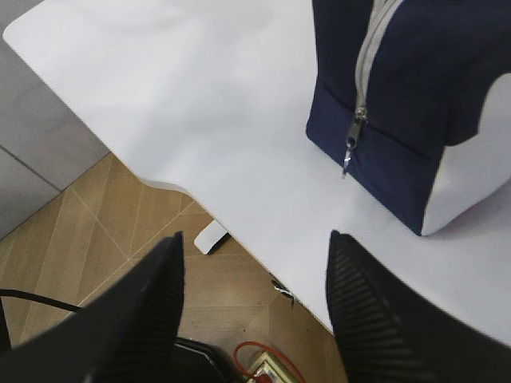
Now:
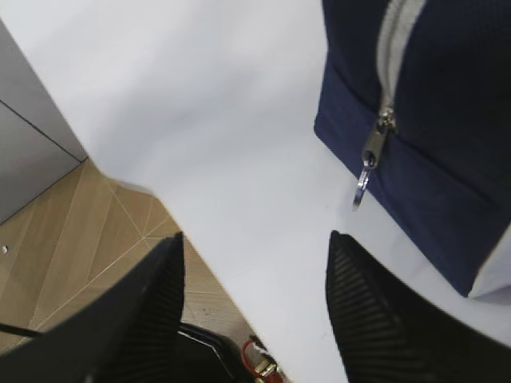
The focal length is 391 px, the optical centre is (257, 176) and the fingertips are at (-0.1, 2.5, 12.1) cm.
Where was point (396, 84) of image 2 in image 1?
[367, 90]
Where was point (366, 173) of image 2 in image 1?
[349, 152]
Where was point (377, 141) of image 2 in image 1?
[355, 130]
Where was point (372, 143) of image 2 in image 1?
[352, 131]
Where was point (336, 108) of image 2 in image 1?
[324, 112]
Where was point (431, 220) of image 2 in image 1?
[394, 180]
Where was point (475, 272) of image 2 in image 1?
[423, 213]
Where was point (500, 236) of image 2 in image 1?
[435, 179]
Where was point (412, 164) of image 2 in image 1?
[379, 142]
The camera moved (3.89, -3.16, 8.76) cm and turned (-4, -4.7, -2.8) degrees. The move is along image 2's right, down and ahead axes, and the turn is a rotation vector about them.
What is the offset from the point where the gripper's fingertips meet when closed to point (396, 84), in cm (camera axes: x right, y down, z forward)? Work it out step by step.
In image 1: (367, 90)
Lens distortion: small
Corrected for the turn = (367, 90) rotated by (4, 4.7, 2.8) degrees = (410, 65)
Shift in y = 65 − 84 = -19 px
Pixels from centre = 65 − 176 = -111 px
Depth = (focal length × move down − pixels from centre × move ahead) / shift = (391 × (-3.16) − (-111) × 8.76) / (-19) = (-1235.56 − (-972.36)) / (-19) = -263.2 / (-19) = 13.9 cm
Right of the camera = (x − centre x) × depth / focal length = (396 − 257) × 13.9 / 391 = 4.9 cm
Down from the camera = (y − centre y) × depth / focal length = (84 − 176) × 13.9 / 391 = -3.3 cm
Offset = (right, down, depth) − fingertips = (4.9, -3.3, 13.9) − (-0.1, 2.5, 12.1) = (5.0, -5.8, 1.8) cm
Between the fingers? no
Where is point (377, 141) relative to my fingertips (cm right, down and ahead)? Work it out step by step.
In image 1: (355, 130)
Lens distortion: small
Corrected for the turn = (355, 130) rotated by (4, 4.7, 2.8) degrees = (394, 106)
Shift in y = 106 − 141 = -35 px
Pixels from centre = 106 − 176 = -70 px
Depth = (focal length × move down − pixels from centre × move ahead) / shift = (391 × (-3.16) − (-70) × 8.76) / (-35) = (-1235.56 − (-613.2)) / (-35) = -622.36 / (-35) = 17.8 cm
Right of the camera = (x − centre x) × depth / focal length = (377 − 257) × 17.8 / 391 = 5.5 cm
Down from the camera = (y − centre y) × depth / focal length = (141 − 176) × 17.8 / 391 = -1.6 cm
Offset = (right, down, depth) − fingertips = (5.5, -1.6, 17.8) − (-0.1, 2.5, 12.1) = (5.6, -4.1, 5.7) cm
Between the fingers? no
